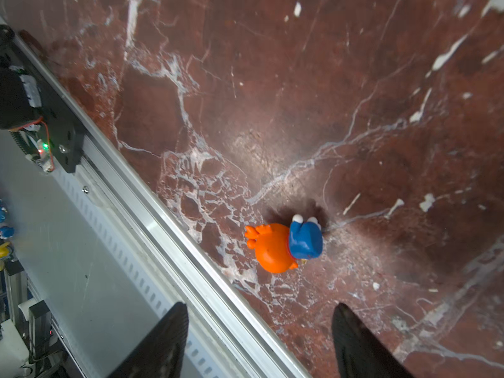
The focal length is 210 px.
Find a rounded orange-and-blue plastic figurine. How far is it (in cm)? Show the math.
Pixel: (280, 244)
Edges: (255, 251), (322, 235)
Span in pixels = √((322 − 255)² + (251 − 235)²) = 69 px
True span ≈ 4.2 cm
Distance = focal length × true span / span in pixels = 210 × 4.2 / 69 = 12.8 cm
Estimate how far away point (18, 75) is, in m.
0.248
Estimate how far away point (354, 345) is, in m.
0.072
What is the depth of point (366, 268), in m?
0.131
